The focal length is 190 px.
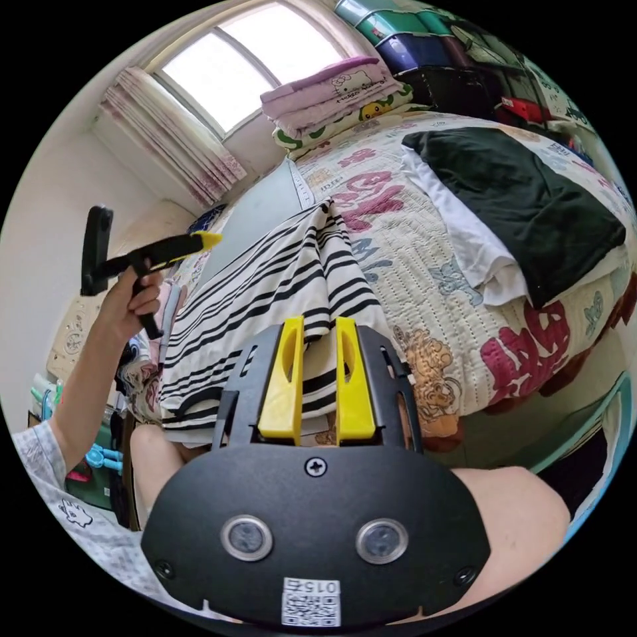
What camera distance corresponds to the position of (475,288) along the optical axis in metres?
0.202

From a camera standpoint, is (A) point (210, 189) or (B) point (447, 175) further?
(A) point (210, 189)

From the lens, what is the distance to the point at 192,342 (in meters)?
0.451

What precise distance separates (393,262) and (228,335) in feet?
1.119

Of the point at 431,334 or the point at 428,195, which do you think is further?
the point at 428,195

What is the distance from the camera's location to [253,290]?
37.2 centimetres

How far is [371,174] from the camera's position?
1.524 ft

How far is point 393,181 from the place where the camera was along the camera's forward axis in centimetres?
38.7

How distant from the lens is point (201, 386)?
0.351m

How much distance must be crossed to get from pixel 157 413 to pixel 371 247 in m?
0.873

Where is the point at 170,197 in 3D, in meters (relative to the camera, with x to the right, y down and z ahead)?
(-1.890, -1.580, 1.663)

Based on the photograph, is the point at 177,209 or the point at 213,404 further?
the point at 177,209

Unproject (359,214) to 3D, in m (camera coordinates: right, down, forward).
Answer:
(0.097, -0.244, 0.400)

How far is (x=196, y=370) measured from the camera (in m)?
0.386

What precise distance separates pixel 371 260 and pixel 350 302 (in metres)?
0.102

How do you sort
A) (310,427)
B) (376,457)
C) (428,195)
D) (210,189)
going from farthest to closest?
(210,189)
(428,195)
(310,427)
(376,457)

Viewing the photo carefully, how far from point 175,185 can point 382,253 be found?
8.855ft

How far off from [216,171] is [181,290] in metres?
1.647

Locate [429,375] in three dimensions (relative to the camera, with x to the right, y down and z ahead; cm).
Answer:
(13.1, 6.6, 19.3)

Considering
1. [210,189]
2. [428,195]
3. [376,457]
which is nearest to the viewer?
[376,457]

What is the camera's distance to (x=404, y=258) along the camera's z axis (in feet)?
0.903

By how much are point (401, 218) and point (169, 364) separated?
0.750 m

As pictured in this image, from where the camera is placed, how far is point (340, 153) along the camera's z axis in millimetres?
736
